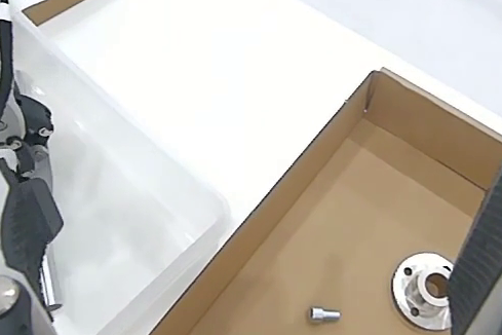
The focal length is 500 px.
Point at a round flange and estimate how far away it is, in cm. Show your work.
Pixel: (419, 285)
Edge pixels: (421, 253), (421, 328)
Apparent size = 328 - 253 = 75 px
True size ≈ 5.0 cm
Distance = focal length * true size / apparent size = 500 * 5.0 / 75 = 33.3 cm
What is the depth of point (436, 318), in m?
0.343
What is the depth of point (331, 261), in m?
0.364
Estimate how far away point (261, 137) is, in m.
0.420
